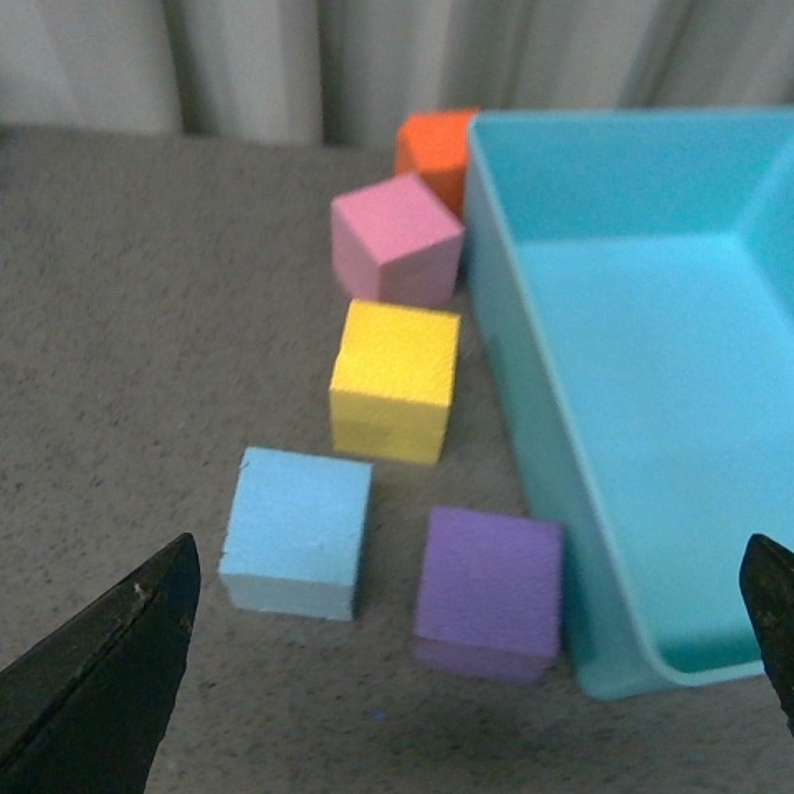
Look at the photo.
| claw alignment to the purple cube at pixel (490, 591) | 3 cm right and 13 cm down. |
| end effector advance needed to reach the purple cube at pixel (490, 591) | 12 cm. |
| lateral correction for the teal bin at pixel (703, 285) | 20 cm right. |
| measured depth of the teal bin | 46 cm. |
